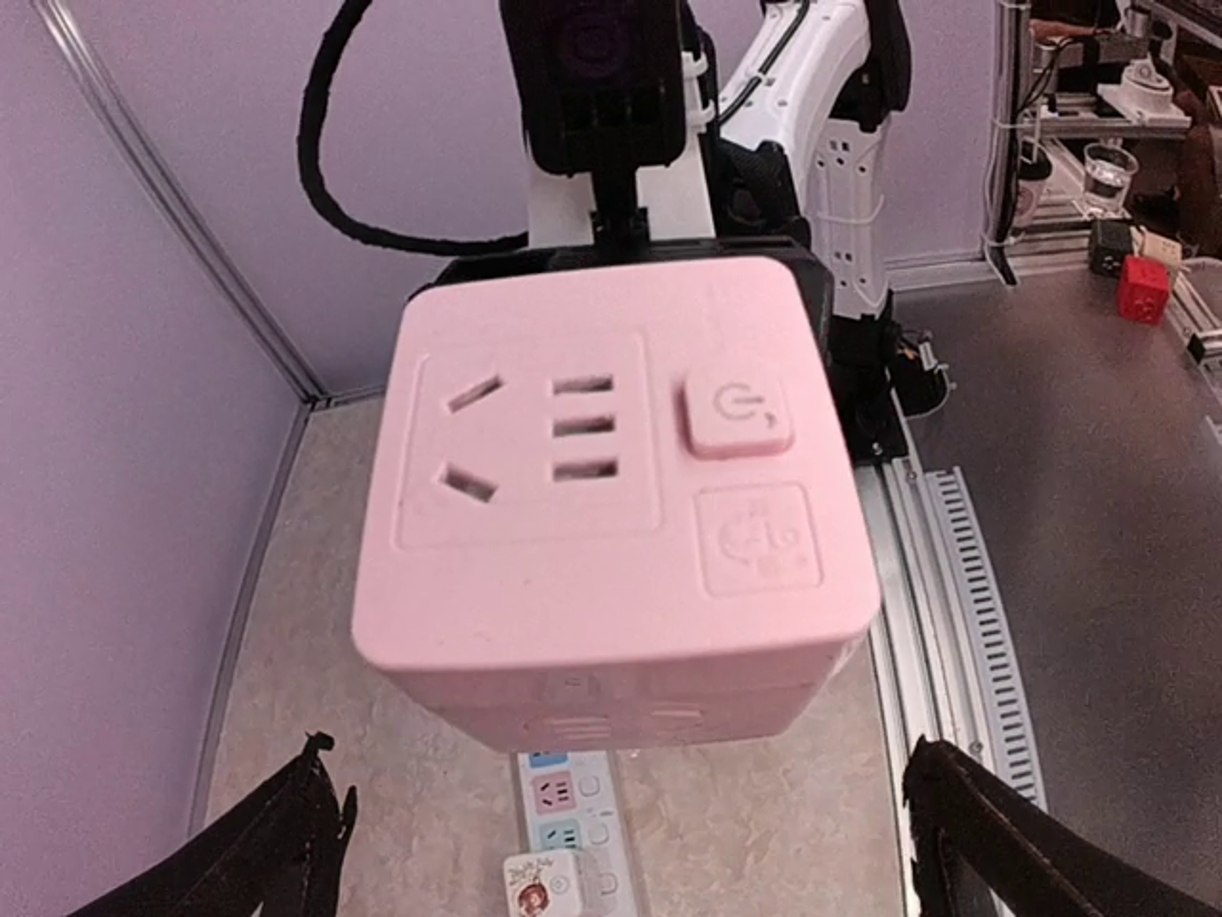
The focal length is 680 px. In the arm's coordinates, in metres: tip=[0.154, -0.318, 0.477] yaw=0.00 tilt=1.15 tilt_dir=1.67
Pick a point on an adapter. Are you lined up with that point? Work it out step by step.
Adapter: at (617, 543)
Going straight down, the gripper lands at: (765, 889)
Gap right in the picture ≈ 0.011 m (as if seen from straight overhead; perspective puts the point's pixel left of the landing spot)
Gap up in the picture ≈ 0.018 m
Picture right, in the arm's axes = (cos(yaw), sin(yaw)) = (cos(0.00), sin(0.00)) = (1.000, 0.000)
Picture up, in the arm's axes = (-sin(yaw), cos(yaw)) = (0.000, 1.000)
Move = gap right × picture right + gap up × picture up = 0.011 × (1.000, 0.000) + 0.018 × (0.000, 1.000) = (0.011, 0.018) m
Goal = tip + move = (0.154, -0.318) + (0.011, 0.018) = (0.165, -0.300) m
Distance to move = √(0.011² + 0.018²) = 0.021 m
Lined up (within 0.02 m)? 0.021 ≥ 0.02, so no
